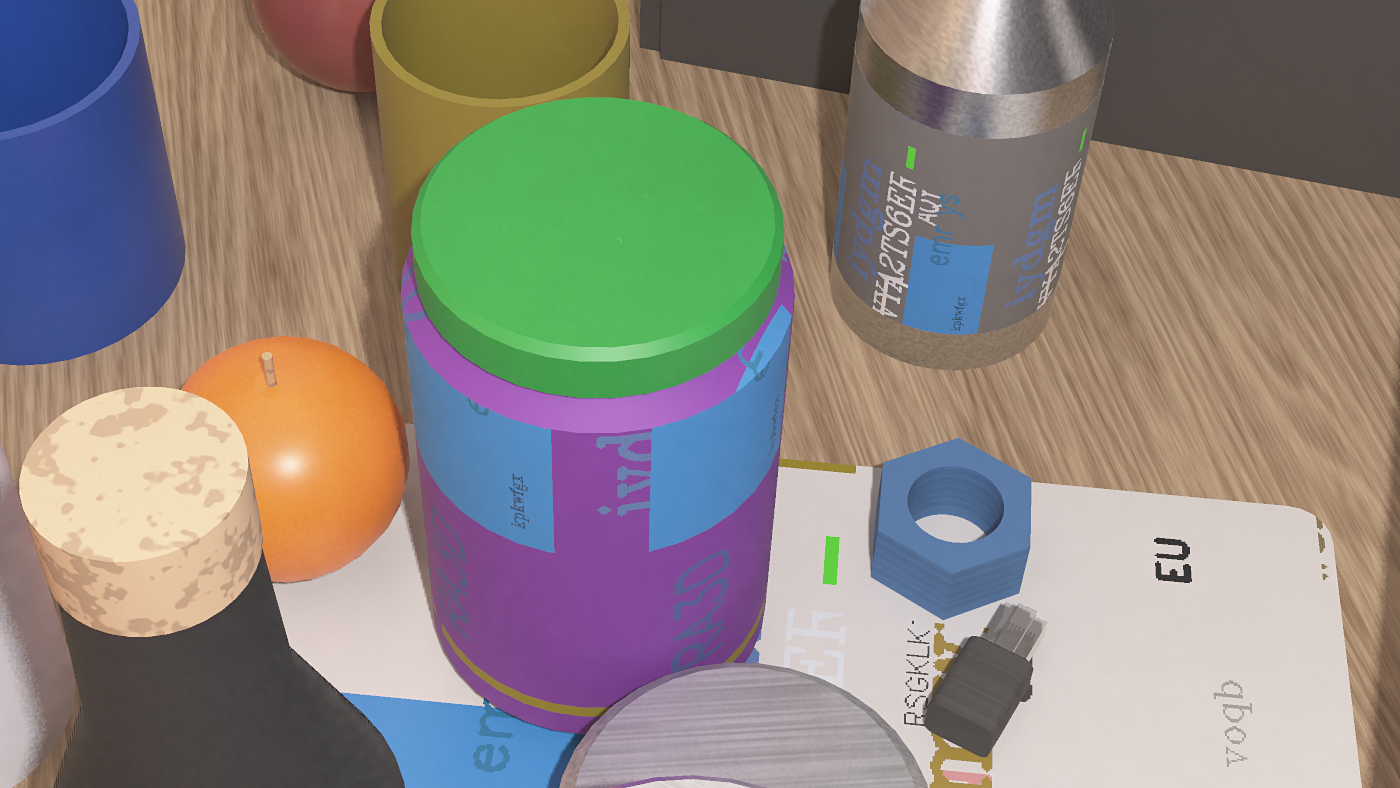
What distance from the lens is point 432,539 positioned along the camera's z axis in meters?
0.514

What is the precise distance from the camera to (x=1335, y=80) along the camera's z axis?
647 mm

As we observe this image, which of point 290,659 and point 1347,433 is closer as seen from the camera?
point 290,659

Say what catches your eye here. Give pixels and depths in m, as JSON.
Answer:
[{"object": "jar", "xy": [596, 400], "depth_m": 0.446}]

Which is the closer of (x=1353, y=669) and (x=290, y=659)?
(x=290, y=659)

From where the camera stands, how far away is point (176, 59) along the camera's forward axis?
69.6 centimetres

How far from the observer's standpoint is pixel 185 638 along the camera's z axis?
0.989 ft

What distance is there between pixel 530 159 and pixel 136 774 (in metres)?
0.185

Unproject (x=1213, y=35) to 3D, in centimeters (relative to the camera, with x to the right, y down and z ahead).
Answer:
(15.0, -10.5, 64.5)

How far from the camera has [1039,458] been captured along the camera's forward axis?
601 mm

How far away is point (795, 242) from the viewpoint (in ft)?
2.140

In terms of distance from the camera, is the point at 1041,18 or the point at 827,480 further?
the point at 827,480

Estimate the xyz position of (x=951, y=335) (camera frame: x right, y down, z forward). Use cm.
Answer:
(7.0, -1.6, 61.0)

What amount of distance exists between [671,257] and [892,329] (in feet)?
0.574

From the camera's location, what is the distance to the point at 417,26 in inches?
23.64

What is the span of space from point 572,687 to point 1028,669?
0.371 feet

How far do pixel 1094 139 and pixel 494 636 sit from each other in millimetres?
277

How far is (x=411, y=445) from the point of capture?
597 mm
